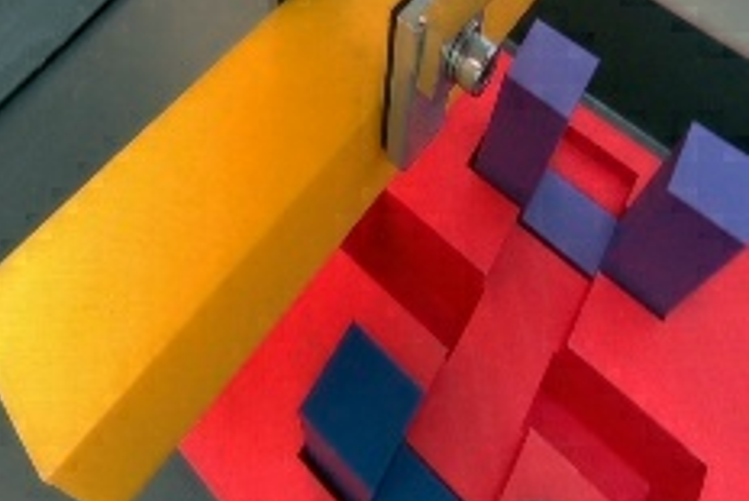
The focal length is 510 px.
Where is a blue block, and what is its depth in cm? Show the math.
Position in the image: (356, 415)
Endpoints: (310, 392), (397, 441)
Apparent size = √((397 - 310)² + (441 - 392)²) = 100 px
Physical size ≈ 3.0 cm
Distance from the camera = focal length × physical size / apparent size = 510 × 3.0 / 100 = 15.3 cm
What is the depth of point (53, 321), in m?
0.10
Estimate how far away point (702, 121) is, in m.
0.30
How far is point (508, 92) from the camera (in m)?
0.22
